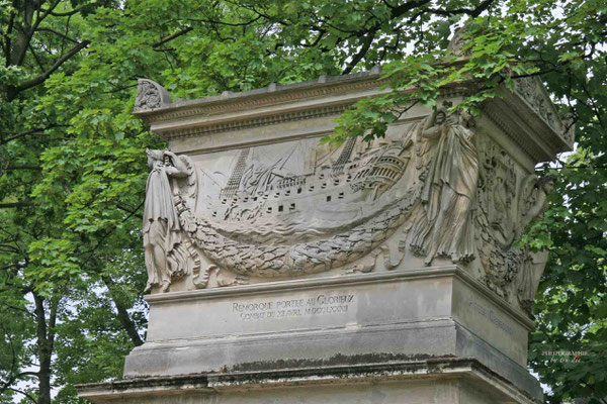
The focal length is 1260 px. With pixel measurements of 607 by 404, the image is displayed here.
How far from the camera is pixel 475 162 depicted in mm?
12359

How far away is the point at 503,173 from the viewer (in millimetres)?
13164

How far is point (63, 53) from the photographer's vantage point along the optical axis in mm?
22766

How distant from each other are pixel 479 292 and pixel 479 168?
4.06 ft

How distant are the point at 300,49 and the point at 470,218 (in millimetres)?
6603

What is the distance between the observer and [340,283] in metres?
12.5

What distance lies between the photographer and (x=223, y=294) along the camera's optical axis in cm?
1307

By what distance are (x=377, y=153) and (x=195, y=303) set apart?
8.13 feet

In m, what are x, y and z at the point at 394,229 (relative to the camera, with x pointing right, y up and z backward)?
(0.89, -0.27, -12.41)

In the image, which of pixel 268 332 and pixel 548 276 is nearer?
pixel 268 332

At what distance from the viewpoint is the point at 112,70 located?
61.0ft

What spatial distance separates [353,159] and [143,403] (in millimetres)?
3304

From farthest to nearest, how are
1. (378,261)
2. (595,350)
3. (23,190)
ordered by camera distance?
(23,190)
(595,350)
(378,261)

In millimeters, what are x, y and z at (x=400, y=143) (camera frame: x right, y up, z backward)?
(977, 588, -12750)

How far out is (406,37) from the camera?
63.1 feet

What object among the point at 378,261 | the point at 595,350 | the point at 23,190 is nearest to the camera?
the point at 378,261

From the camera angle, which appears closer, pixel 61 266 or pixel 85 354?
pixel 61 266

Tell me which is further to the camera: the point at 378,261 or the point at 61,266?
the point at 61,266

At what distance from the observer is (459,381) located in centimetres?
1131

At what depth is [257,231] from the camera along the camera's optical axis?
13.1m

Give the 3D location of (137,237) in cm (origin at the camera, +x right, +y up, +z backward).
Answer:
(-268, -58, -2033)

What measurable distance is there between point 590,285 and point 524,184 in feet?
9.71

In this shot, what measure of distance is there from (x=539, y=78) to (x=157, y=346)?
4987 mm
